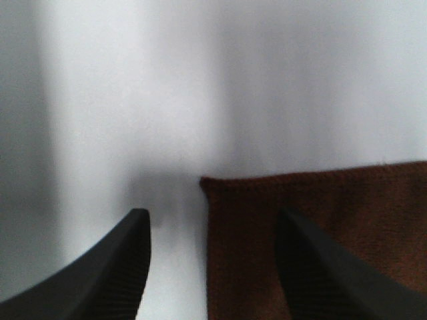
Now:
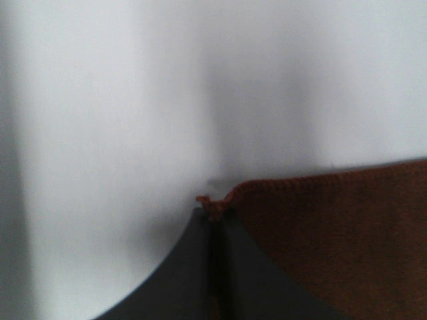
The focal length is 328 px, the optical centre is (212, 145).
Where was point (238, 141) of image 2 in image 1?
[273, 41]
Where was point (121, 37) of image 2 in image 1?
out of view
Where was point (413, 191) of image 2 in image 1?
out of view
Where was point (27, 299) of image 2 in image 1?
[47, 194]
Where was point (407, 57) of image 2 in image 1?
out of view
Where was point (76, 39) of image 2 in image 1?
out of view
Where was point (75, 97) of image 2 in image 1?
out of view
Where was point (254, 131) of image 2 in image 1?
[292, 29]
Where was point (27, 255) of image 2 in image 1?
[47, 150]
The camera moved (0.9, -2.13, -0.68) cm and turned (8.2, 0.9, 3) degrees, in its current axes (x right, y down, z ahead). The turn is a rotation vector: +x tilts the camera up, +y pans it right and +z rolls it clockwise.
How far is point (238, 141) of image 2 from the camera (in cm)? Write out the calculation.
Same point in image 1: (273, 41)
Lens distortion: small
Corrected for the turn = (273, 41) rotated by (-8.2, -0.9, -3) degrees = (262, 88)
Disparity in y = 88 - 141 = -53 px
Pixels from centre = 88 - 145 = -57 px
Depth = (focal length * move down - pixels from centre * move ahead) / disparity = (328 * (-2.13) - (-57) * (-0.68)) / (-53) = (-698.64 - 38.76) / (-53) = -737.4 / (-53) = 13.9 cm
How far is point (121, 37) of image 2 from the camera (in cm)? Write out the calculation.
Same point in image 1: out of view, so can't triangulate
Estimated depth ≈ 14.1 cm
